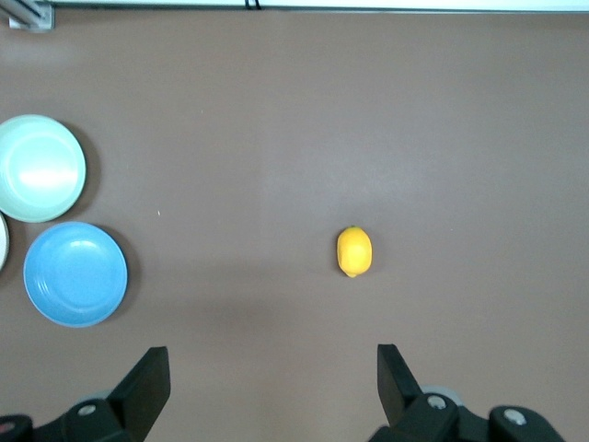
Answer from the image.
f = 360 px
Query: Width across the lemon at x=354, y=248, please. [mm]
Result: 60mm
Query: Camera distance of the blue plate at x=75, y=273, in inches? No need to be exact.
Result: 27in
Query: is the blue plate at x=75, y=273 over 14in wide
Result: no
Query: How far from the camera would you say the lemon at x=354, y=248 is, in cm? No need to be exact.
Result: 63cm
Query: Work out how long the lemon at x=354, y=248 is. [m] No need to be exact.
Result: 0.09m
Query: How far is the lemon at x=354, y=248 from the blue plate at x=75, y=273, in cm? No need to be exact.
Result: 53cm
